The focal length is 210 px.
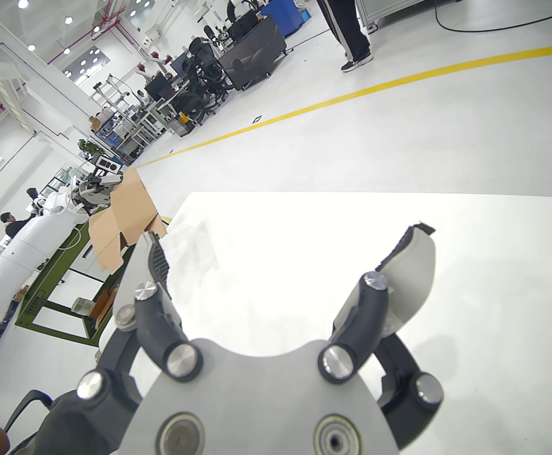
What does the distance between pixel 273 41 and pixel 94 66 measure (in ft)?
13.204

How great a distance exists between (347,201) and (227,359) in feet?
1.166

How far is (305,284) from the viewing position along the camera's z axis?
0.334 m

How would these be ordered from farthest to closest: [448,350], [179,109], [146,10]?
1. [146,10]
2. [179,109]
3. [448,350]

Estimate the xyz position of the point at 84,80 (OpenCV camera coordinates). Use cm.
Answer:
(-364.3, -261.0, 363.3)

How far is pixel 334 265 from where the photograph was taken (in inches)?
12.73

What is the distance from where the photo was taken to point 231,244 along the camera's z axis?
49.7 centimetres

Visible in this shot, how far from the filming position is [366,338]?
60 millimetres

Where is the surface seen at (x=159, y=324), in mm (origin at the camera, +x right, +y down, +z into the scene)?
(-36, 34, 63)

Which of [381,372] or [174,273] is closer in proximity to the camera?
[381,372]

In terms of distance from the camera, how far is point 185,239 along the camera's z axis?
24.44 inches

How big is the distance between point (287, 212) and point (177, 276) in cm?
34.4

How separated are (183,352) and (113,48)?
6.044m

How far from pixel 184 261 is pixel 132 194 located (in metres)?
0.216

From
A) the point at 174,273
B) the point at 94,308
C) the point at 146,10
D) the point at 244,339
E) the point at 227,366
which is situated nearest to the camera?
the point at 227,366

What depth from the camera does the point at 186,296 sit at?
483mm

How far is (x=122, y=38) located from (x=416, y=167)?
5907 mm

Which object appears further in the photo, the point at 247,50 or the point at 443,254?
the point at 247,50

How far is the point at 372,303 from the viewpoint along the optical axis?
6.7cm

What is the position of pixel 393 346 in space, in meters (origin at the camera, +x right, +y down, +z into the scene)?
(0.047, 0.051, 0.075)

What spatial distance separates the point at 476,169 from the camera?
81.6cm

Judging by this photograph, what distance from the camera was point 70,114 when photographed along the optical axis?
3050 millimetres

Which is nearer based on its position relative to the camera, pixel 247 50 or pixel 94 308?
pixel 94 308
